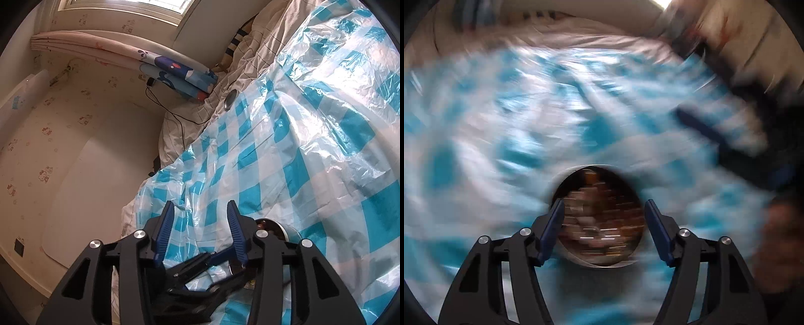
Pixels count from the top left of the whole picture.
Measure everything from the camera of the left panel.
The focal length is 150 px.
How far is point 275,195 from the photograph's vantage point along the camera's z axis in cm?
22.5

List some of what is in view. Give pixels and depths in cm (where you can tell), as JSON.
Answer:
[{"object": "bed", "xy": [252, 62], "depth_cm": 49.8}, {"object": "thin black cable", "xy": [180, 120]}, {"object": "bright window", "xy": [130, 7]}, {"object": "blue-and-white checked plastic sheet", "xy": [312, 139], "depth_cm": 17.3}]

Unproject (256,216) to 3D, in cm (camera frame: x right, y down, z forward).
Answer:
(9.6, 8.3, 24.3)

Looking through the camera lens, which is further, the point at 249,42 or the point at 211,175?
the point at 249,42

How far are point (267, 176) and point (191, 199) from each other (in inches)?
10.57

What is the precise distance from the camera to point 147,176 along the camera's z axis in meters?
0.96

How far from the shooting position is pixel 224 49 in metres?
0.71

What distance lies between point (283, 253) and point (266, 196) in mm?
191

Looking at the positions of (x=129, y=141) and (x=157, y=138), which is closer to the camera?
(x=129, y=141)

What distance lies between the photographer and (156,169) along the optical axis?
0.95m

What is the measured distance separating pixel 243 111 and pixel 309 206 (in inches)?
14.63

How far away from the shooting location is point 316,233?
5.05 inches

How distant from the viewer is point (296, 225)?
0.17 m

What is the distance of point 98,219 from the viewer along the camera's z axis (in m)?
0.69

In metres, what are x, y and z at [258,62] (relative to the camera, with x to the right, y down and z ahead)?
(0.222, -0.410, 0.463)

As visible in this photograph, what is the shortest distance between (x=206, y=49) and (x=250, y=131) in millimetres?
738

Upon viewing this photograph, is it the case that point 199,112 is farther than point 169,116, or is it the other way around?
point 169,116

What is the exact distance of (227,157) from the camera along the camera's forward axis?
0.43 m
